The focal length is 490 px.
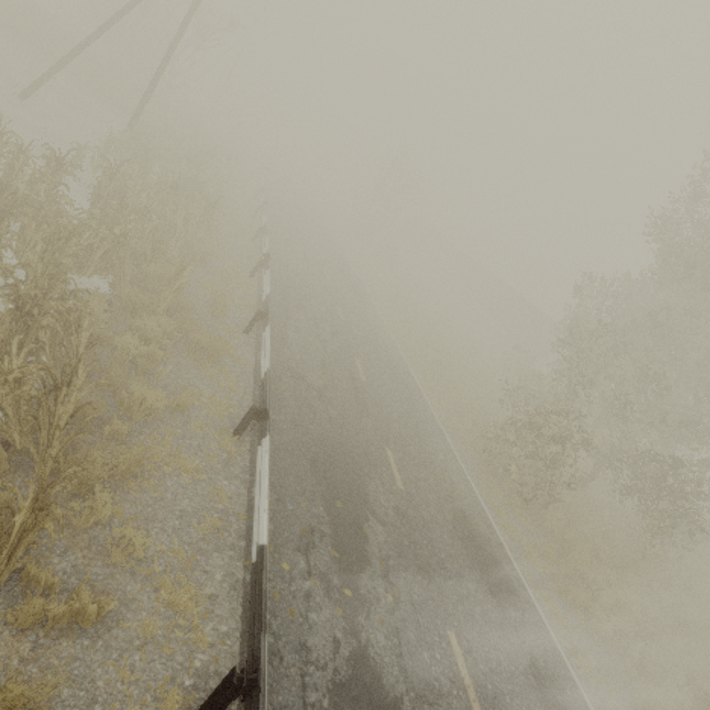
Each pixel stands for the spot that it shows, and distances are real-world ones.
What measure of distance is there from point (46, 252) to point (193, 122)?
29.2m

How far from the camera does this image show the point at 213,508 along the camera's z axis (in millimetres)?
8213

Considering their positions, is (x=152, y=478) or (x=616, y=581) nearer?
(x=152, y=478)

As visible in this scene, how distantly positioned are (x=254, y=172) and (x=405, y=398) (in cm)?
3220

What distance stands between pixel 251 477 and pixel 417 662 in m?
4.11

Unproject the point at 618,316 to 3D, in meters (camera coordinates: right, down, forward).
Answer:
(13.58, -2.01, 23.83)

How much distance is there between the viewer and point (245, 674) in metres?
5.33

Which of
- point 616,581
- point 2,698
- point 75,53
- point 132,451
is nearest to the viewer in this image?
point 2,698

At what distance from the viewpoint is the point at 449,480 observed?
1406 centimetres

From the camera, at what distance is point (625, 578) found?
16498mm

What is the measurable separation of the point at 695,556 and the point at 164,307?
29.4 metres

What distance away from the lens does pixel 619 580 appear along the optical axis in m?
16.1

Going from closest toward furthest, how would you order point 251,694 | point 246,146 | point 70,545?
point 251,694
point 70,545
point 246,146

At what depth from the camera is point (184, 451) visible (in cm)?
891

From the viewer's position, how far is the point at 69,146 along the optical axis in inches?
769

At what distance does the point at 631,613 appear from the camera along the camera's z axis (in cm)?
1454

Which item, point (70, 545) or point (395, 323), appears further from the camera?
point (395, 323)

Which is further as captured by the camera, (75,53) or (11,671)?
(75,53)

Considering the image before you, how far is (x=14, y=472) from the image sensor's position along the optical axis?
6876mm

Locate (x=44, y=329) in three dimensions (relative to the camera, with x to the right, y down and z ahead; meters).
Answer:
(-5.28, -0.46, 8.82)

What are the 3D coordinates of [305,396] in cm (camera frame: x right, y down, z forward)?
(-124, 105, 1289)
